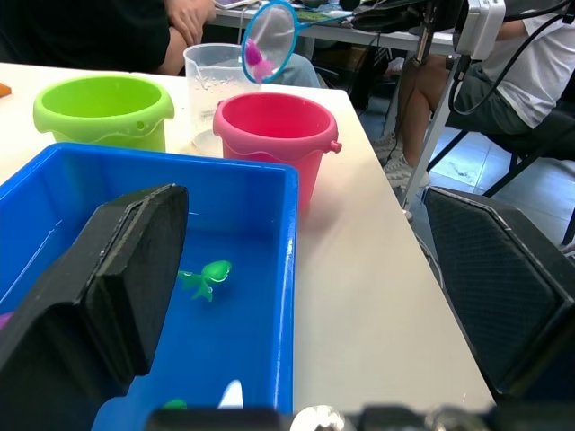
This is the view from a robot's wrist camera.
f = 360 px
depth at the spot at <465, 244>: 8.0 cm
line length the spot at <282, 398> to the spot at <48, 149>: 26.0 cm
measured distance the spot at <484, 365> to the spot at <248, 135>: 26.2 cm
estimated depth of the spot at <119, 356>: 6.5 cm
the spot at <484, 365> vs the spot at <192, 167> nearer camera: the spot at <484, 365>
